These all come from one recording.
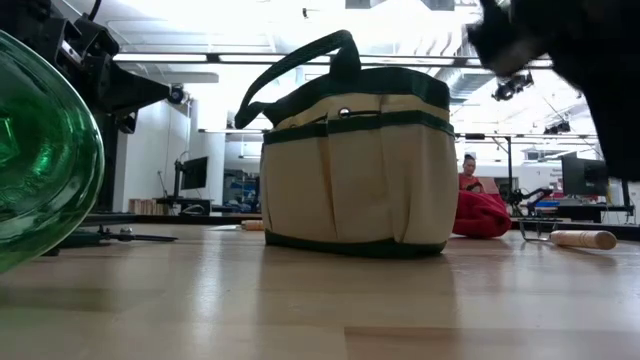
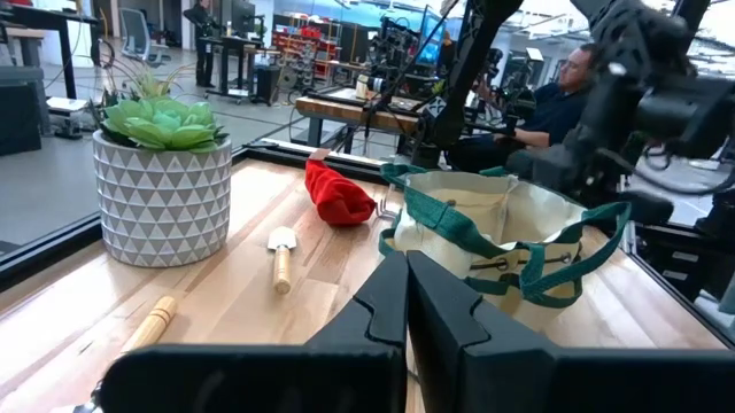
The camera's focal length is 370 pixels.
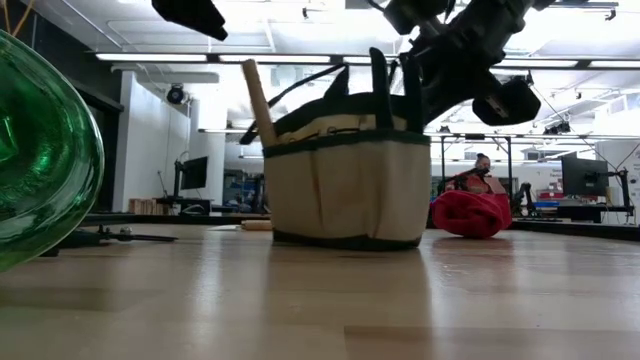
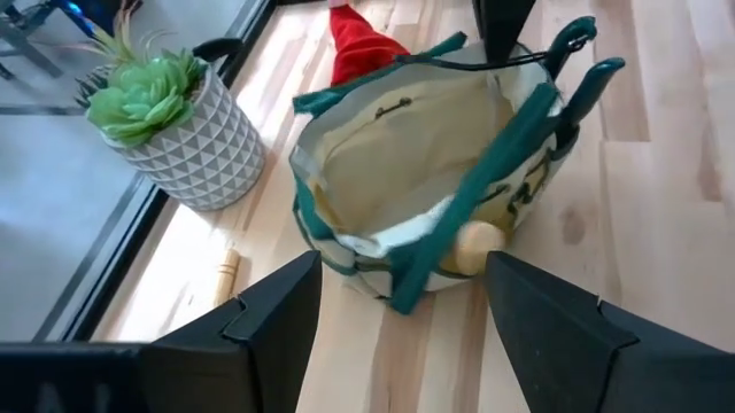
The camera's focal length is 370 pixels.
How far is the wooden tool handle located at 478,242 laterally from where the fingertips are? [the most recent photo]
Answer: 2.0in right.
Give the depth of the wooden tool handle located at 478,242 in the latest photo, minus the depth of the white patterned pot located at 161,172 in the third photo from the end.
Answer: -5.7in.
